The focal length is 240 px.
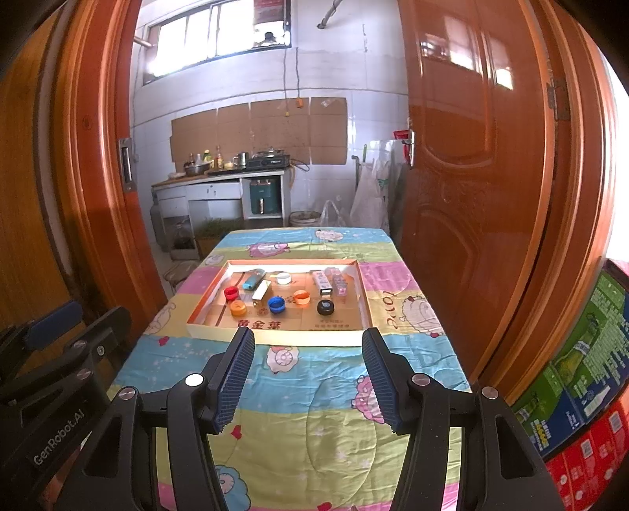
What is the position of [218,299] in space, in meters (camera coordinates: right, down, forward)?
(-0.183, 0.060, 0.457)

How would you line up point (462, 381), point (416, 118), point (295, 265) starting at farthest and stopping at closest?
point (416, 118)
point (295, 265)
point (462, 381)

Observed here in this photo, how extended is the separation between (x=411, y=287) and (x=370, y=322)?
0.180m

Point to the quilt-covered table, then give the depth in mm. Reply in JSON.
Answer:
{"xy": [315, 393], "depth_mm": 283}

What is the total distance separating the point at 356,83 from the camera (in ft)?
5.634

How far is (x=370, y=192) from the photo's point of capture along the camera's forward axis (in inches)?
57.67

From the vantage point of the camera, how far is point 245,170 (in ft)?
5.554

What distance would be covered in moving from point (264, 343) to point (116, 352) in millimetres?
270

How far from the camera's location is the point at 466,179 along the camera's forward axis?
60.6 centimetres

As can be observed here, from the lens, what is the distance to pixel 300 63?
1.640 metres

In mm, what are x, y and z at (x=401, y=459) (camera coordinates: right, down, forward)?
(100, 209, 192)

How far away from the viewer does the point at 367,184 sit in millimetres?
1492

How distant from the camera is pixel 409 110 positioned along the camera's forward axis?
0.916 meters

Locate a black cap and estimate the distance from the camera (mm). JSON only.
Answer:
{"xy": [325, 307], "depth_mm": 418}

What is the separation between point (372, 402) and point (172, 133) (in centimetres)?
278.0

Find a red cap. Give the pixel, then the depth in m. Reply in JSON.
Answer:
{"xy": [231, 292], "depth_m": 0.466}

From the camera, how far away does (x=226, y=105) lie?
6.047 feet

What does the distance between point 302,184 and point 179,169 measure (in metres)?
1.338

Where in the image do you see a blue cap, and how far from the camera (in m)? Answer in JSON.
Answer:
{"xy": [276, 305], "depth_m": 0.434}

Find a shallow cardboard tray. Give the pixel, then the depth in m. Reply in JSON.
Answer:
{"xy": [275, 337], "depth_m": 0.352}

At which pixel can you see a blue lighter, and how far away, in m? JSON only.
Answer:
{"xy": [252, 280], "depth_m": 0.500}

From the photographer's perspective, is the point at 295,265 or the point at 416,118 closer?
the point at 295,265

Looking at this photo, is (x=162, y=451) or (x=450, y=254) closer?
(x=162, y=451)
